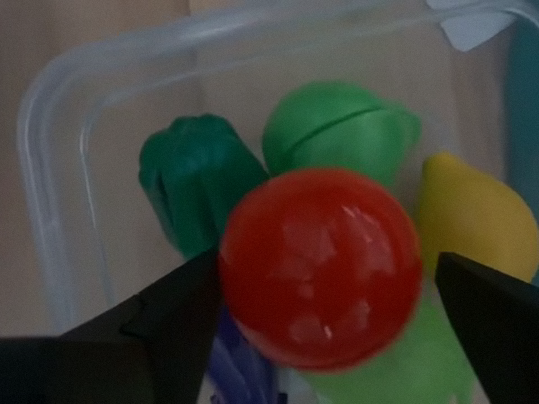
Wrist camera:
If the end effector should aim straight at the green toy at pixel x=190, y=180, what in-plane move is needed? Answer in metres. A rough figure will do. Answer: left: 0.04 m, then up: 0.02 m
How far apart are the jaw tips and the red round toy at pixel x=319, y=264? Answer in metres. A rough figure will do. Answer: 0.03 m
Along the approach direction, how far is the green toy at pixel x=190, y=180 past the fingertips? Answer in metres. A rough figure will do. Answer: 0.01 m
